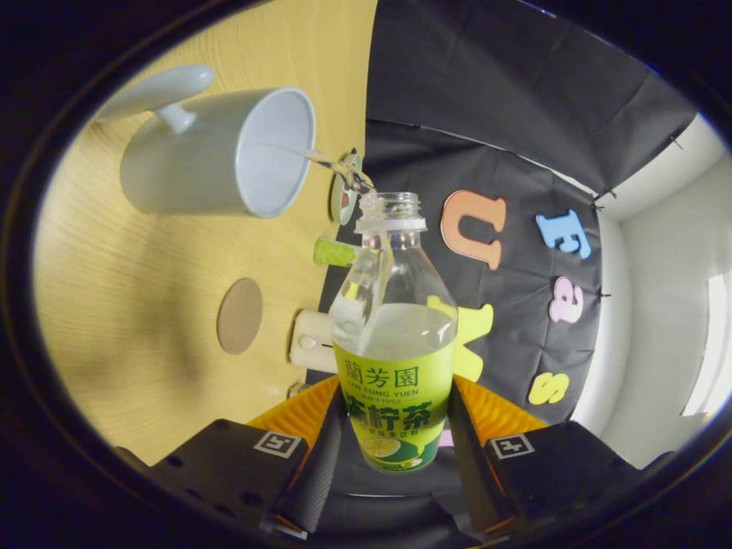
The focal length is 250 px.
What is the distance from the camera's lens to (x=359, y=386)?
0.335 feet

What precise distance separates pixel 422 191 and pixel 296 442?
34.56 inches

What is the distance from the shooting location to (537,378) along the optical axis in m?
0.746

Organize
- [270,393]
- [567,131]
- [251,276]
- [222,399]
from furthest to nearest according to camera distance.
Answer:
[567,131]
[270,393]
[251,276]
[222,399]

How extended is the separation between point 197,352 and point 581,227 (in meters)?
1.472

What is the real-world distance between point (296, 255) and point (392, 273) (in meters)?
0.383

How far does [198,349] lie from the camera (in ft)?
0.566

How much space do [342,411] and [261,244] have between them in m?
0.256

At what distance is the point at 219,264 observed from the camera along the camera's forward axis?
206 millimetres

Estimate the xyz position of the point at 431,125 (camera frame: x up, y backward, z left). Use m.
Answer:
(0.710, -0.806, -0.243)

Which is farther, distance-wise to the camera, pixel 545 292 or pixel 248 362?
pixel 545 292

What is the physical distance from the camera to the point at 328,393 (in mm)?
117

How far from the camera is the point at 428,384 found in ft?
0.317

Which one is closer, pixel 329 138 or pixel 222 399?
pixel 222 399

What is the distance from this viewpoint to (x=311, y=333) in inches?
18.23

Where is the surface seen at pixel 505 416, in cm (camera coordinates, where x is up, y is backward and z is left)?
(-7.3, -7.7, -5.9)

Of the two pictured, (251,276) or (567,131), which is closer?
(251,276)

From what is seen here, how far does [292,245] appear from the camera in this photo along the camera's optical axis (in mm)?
420

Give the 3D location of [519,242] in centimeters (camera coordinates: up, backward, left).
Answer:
(15.3, -82.7, -60.0)

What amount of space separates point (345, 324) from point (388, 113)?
1.022m

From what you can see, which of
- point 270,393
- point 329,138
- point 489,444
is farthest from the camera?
point 329,138

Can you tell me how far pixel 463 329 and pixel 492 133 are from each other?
0.931m

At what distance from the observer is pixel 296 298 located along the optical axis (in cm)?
49.6
